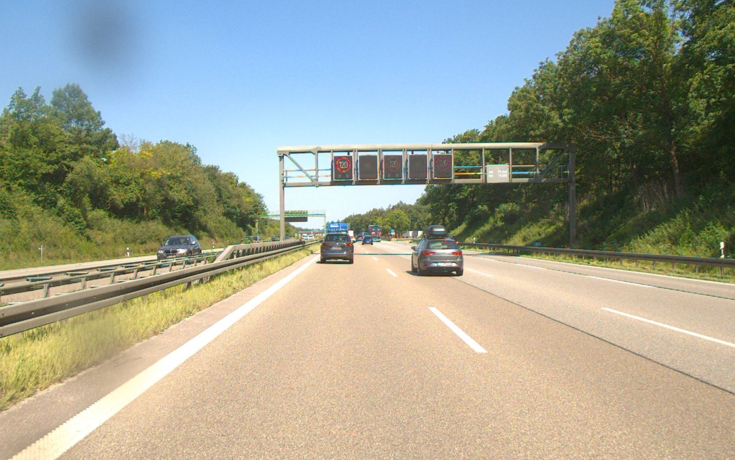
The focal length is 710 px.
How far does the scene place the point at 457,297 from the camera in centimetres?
1755

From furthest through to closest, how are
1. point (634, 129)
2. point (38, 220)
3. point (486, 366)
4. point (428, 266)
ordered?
point (38, 220) → point (634, 129) → point (428, 266) → point (486, 366)

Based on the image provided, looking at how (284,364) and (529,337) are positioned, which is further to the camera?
(529,337)

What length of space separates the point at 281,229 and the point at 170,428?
49.2m

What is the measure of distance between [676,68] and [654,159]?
1268 cm

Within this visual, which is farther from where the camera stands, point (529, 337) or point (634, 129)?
point (634, 129)

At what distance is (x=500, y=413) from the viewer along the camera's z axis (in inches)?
241

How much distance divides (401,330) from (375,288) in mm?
8938

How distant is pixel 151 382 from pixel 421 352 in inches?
141

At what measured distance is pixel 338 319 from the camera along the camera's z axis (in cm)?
1288

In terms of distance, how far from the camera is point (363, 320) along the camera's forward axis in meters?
13.0

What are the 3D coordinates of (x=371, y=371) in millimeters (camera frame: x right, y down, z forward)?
(41, 1495, 7861)

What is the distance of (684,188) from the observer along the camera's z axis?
47.8 meters

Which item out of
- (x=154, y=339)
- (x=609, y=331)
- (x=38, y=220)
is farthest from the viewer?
(x=38, y=220)

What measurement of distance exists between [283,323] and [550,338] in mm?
4531

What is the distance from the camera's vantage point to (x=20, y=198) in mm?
68034

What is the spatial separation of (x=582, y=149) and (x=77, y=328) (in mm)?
53358

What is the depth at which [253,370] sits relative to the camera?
798cm

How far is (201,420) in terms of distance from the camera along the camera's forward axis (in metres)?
5.82

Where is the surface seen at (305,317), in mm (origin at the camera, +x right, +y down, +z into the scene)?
(-1160, 1543, 13131)

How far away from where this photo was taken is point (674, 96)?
4740 centimetres

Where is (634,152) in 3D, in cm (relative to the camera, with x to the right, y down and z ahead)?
(2002, -554, 5349)

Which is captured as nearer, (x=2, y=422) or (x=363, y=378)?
(x=2, y=422)
